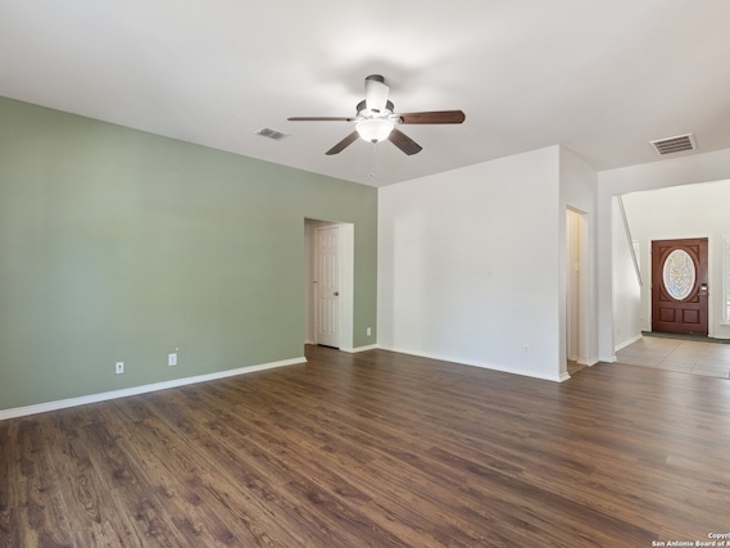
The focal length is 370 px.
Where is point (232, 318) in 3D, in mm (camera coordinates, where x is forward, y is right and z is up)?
(4563, -1682, -568)

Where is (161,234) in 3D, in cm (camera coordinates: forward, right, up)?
(399, -228, 44)

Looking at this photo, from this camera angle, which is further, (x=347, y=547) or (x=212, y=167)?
(x=212, y=167)

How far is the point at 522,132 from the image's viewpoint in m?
4.01

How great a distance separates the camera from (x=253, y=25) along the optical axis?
2273mm

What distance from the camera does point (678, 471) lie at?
2.42m

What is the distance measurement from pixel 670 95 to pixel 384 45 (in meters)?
2.58

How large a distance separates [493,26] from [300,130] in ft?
7.05

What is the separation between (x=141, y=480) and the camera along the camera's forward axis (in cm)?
221

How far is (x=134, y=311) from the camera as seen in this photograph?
3792 millimetres

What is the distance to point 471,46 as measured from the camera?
251 cm

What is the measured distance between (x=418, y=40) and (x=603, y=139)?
2995mm

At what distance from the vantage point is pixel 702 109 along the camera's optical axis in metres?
3.51

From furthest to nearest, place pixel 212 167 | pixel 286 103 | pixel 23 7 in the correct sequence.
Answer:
pixel 212 167
pixel 286 103
pixel 23 7

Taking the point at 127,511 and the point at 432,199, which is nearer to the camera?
the point at 127,511

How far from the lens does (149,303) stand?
12.8 feet

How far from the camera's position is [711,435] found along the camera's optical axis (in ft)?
9.81

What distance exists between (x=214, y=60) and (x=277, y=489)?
2936 millimetres

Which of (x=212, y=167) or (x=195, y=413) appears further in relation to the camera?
(x=212, y=167)

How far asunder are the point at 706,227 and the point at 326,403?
8.99 m

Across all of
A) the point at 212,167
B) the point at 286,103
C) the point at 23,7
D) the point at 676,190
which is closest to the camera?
the point at 23,7

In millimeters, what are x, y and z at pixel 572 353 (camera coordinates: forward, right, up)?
(5754, 3185, -1224)

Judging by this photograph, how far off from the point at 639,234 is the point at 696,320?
2.15 metres
